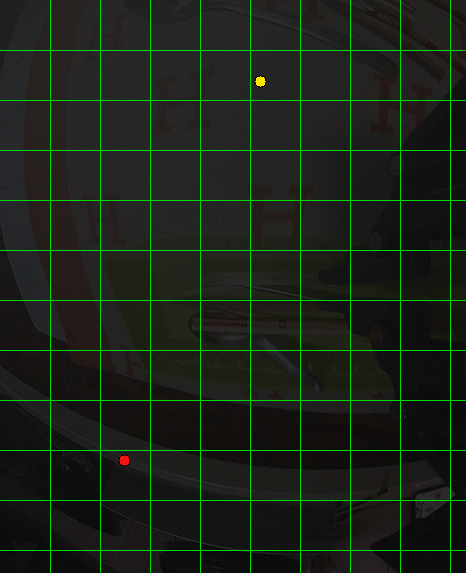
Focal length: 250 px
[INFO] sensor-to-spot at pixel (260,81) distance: 12.2 cm.
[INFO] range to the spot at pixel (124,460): 28.9 cm.
